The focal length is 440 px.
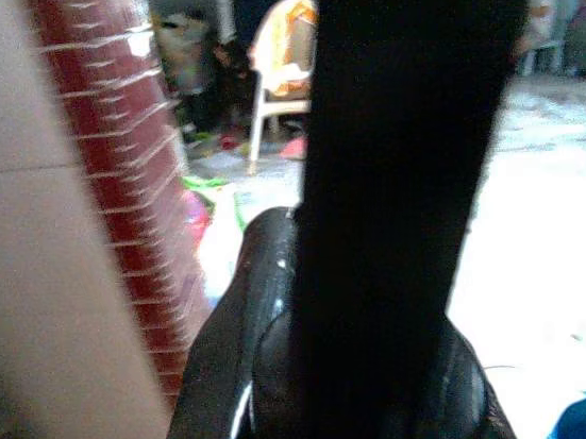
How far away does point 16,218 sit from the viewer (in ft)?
1.969

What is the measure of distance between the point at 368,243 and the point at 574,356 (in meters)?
1.308

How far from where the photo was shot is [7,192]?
1.908ft

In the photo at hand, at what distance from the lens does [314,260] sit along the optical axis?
0.057m

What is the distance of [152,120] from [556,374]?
3.598 ft

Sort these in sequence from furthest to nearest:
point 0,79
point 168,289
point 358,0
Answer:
1. point 168,289
2. point 0,79
3. point 358,0

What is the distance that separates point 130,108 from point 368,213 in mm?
563

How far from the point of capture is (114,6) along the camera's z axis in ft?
1.746

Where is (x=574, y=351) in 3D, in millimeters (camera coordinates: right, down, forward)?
(730, 342, 1109)

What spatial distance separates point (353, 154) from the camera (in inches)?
2.13

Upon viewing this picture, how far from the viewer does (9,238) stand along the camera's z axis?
619 mm

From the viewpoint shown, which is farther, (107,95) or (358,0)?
(107,95)

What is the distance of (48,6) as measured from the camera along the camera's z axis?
46.1cm

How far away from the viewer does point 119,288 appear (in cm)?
64.3

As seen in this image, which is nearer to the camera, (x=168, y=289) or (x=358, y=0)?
(x=358, y=0)

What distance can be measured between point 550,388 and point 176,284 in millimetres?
931

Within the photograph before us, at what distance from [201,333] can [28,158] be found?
1.938 feet

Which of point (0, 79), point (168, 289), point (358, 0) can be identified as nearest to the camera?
point (358, 0)

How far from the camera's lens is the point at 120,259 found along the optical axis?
0.615 meters

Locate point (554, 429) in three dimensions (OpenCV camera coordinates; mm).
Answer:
(430, 347, 703)

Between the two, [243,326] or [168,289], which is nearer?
[243,326]

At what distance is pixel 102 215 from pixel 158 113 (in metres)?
0.183

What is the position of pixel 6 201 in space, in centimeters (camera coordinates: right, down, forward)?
(-39.8, -2.5, 58.8)
